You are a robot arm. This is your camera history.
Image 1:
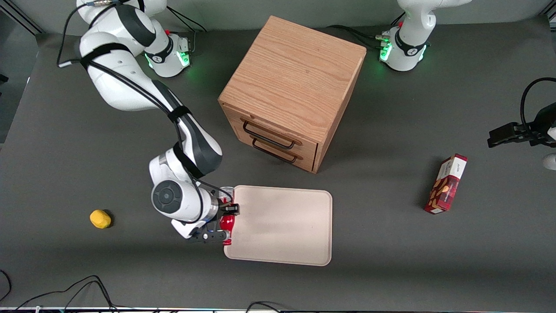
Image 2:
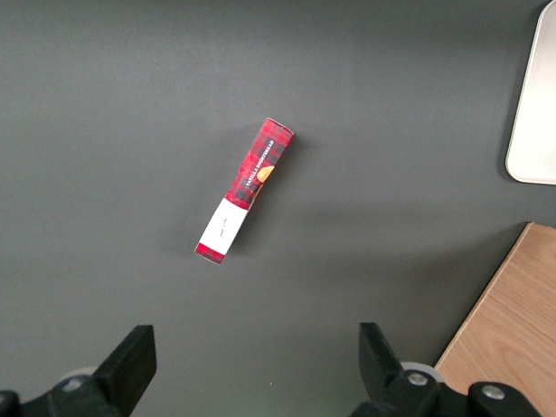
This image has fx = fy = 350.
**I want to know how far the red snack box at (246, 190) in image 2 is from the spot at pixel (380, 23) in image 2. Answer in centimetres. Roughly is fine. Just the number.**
30

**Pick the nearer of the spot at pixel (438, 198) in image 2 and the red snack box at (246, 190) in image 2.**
red snack box at (246, 190) in image 2

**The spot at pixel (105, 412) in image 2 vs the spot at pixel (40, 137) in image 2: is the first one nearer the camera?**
Yes.

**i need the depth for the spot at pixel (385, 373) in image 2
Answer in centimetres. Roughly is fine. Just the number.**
11

